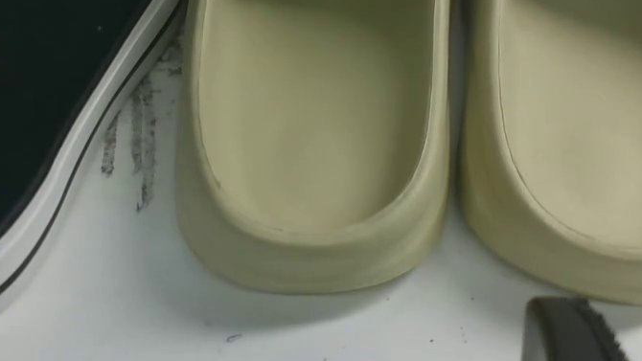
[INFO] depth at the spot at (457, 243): 30 cm
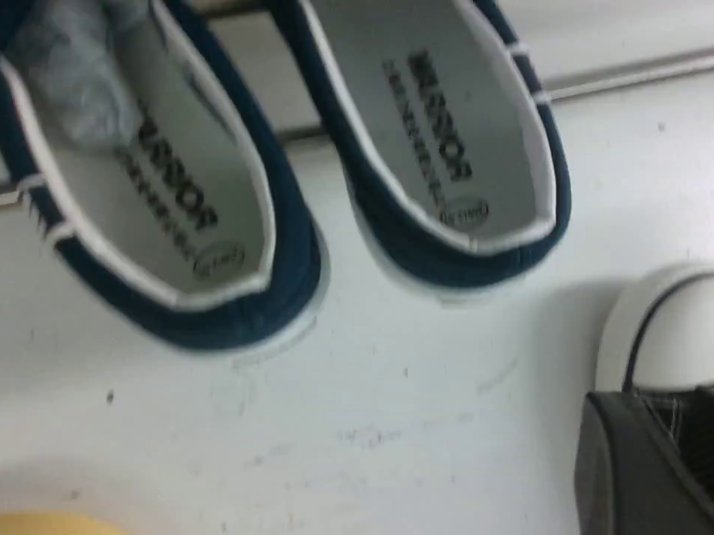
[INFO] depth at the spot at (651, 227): 33 cm
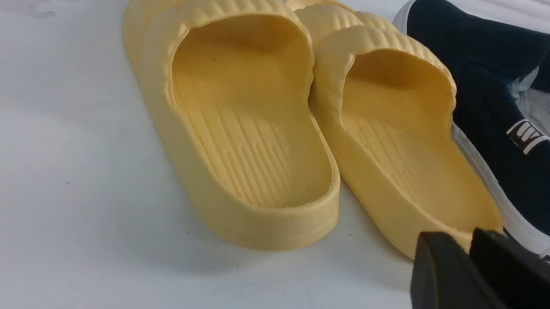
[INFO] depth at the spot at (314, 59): 27 cm
